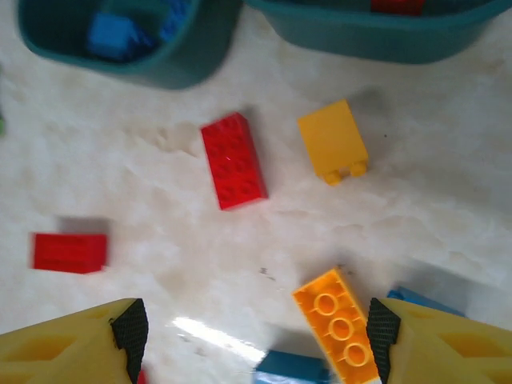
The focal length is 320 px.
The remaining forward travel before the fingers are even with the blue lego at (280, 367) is 5.9 centimeters.
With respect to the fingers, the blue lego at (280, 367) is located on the right.
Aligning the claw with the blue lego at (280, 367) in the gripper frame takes 1.5 centimeters right and 10.8 centimeters down.
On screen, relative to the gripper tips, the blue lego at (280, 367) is lower.
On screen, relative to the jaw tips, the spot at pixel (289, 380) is lower.
